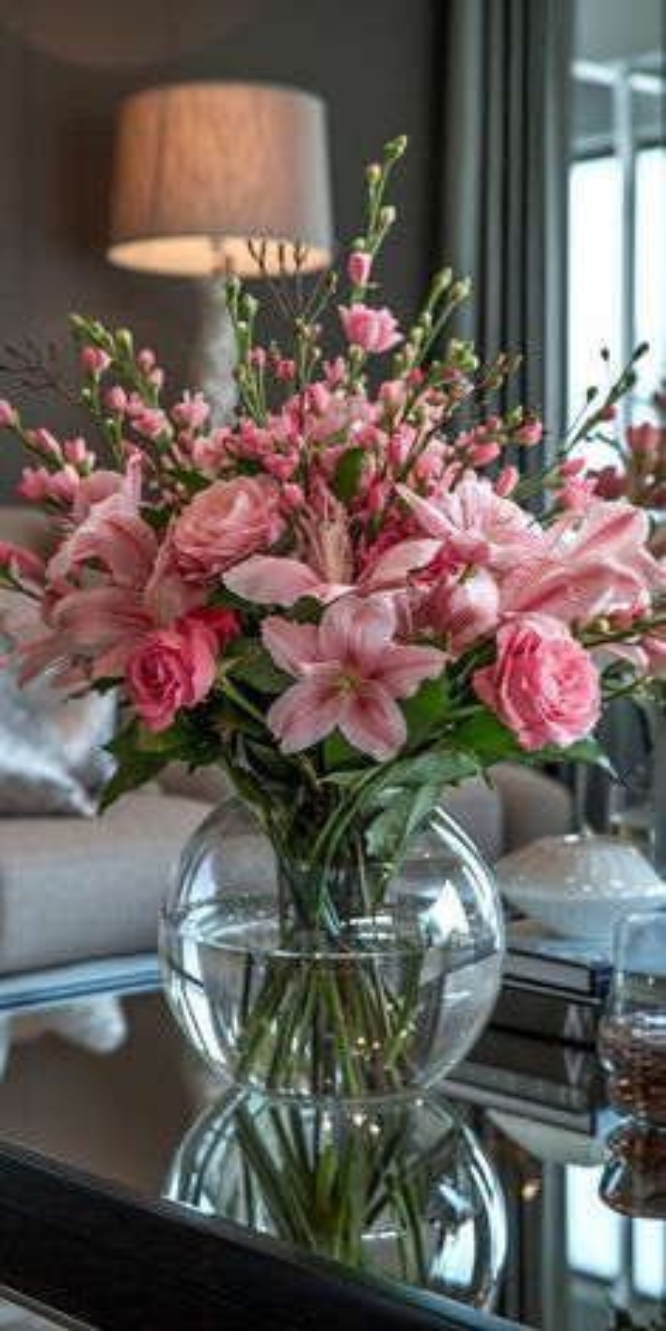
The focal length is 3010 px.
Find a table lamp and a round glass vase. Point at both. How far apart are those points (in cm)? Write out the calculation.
Table lamp: at (218, 195), depth ≈ 460.6 cm
Round glass vase: at (331, 951), depth ≈ 202.3 cm
Gap across the image ≈ 92.7 cm
Depth gap = 460.6 - 202.3 = 258.3 cm
Total distance = √(gap across the image² + depth gap²) = √(92.7² + 258.3²) = 274.4 cm
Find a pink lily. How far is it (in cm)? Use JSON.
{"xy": [309, 582], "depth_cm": 187.6}
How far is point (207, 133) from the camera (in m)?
4.61
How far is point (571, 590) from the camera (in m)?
1.91
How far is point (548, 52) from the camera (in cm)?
575.1
